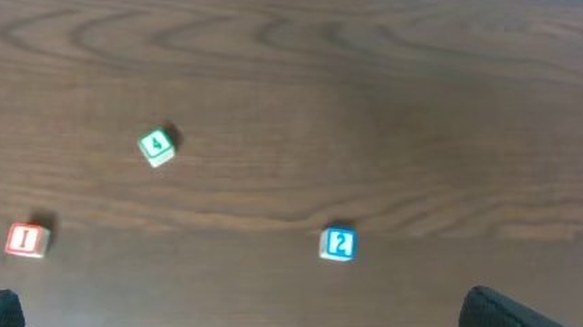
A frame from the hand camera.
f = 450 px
**Question:** If the two objects switched spots, which would shift right in the camera's view, the cube at column 339, row 238 or the block at column 28, row 235?
**Answer:** The block.

**Question:** Moving the center of a region of interest from the cube at column 339, row 238 over to the block at column 28, row 235, is the horizontal move to the left or right?
**Answer:** Left.

